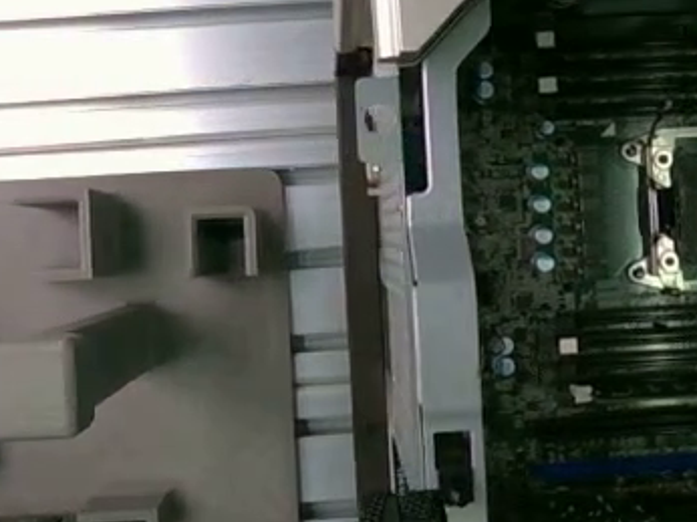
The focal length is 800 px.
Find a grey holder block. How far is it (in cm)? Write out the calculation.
Pixel: (45, 385)
Endpoints: (60, 331), (87, 426)
Span in the image = √((87 - 60)² + (426 - 331)²) = 99 px
Physical span ≈ 3.1 cm
Depth = focal length × physical span / span in the image = 800 × 3.1 / 99 = 25.1 cm
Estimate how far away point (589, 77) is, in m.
0.365
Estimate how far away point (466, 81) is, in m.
0.364
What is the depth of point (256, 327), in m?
0.374
